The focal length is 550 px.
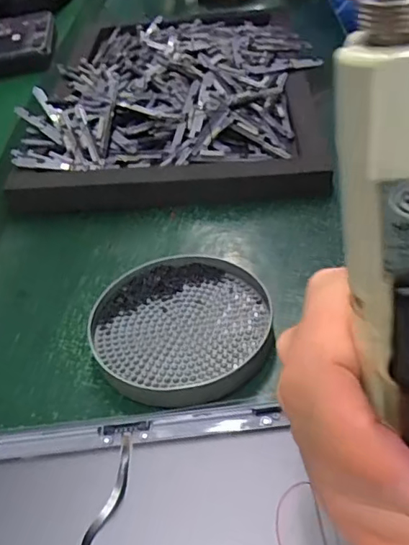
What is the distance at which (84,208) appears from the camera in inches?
18.55

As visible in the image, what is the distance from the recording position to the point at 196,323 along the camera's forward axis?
1.163 ft

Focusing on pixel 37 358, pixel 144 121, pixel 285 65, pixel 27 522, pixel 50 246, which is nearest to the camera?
pixel 27 522

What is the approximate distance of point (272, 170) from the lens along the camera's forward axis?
45.7 cm

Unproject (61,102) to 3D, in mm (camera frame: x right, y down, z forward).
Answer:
(-141, -167, 548)

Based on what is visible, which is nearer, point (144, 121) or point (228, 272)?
point (228, 272)

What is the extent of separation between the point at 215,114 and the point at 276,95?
0.294 feet

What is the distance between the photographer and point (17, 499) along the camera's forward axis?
0.855ft

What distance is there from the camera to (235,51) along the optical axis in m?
0.590

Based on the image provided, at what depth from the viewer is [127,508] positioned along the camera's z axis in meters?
0.254

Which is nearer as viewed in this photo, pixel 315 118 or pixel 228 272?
pixel 228 272

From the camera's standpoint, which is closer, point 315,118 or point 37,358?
point 37,358

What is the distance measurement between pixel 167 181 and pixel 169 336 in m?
0.155

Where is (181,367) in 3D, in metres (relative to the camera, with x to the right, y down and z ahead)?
(-0.014, 0.056, 0.328)

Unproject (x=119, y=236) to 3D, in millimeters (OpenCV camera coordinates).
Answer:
(-67, -29, 441)

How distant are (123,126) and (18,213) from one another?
0.124 meters

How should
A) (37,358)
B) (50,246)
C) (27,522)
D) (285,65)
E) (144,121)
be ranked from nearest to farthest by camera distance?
(27,522)
(37,358)
(50,246)
(144,121)
(285,65)

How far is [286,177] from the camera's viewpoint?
44.7cm

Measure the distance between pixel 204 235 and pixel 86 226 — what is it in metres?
0.102

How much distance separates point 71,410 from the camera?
0.322 meters

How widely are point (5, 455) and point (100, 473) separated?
0.051 m

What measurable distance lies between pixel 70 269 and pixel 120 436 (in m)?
0.179

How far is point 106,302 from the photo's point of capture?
0.369 metres
